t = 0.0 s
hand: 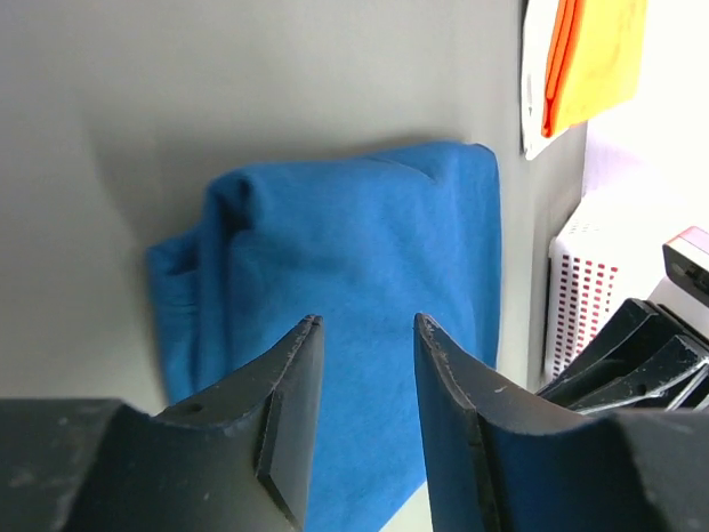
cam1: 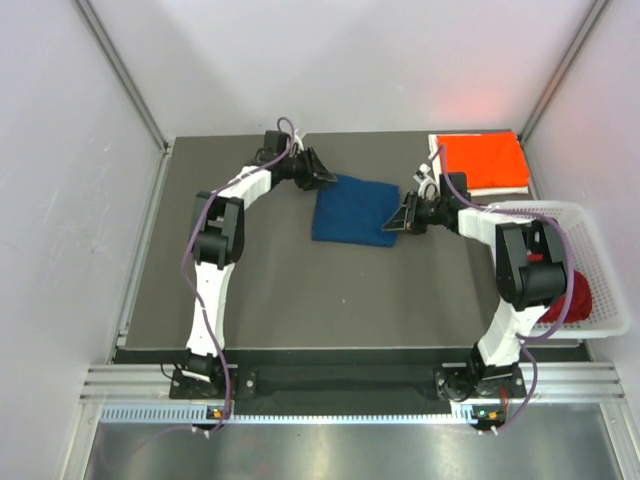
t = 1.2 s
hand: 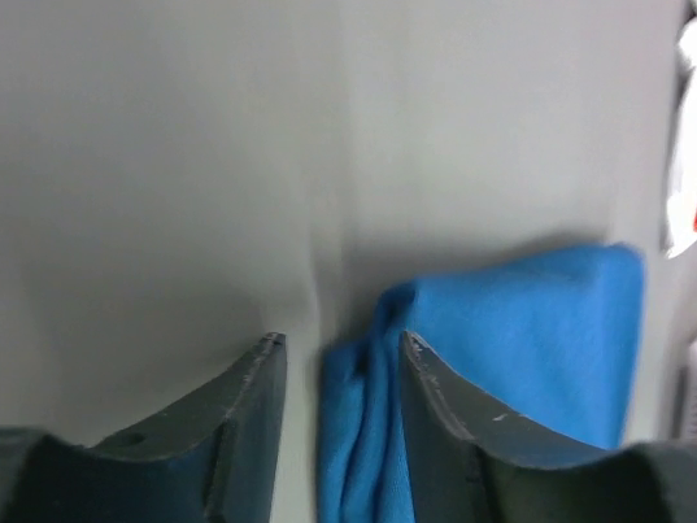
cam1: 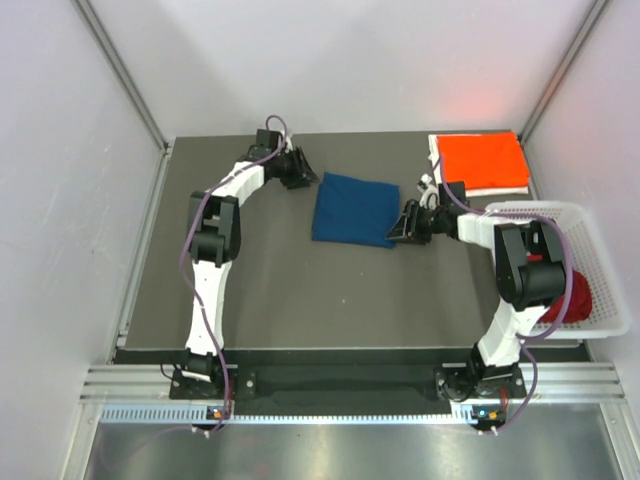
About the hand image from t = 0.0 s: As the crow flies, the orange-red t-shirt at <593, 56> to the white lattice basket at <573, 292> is 267 mm.
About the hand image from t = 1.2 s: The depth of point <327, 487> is 168 mm.
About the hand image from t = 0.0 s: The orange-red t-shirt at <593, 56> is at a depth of 386 mm.
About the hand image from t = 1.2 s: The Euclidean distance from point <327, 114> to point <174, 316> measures 73 mm.
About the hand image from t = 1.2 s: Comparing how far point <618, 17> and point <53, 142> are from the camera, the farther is point <618, 17>.
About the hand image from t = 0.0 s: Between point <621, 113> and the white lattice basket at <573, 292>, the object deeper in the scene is point <621, 113>.
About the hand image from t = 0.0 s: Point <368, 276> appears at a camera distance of 197 mm.
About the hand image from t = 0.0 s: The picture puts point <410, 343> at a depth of 236 mm.
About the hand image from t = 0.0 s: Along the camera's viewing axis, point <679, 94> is 570 mm out.
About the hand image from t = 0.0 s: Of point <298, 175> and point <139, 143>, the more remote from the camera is point <298, 175>.
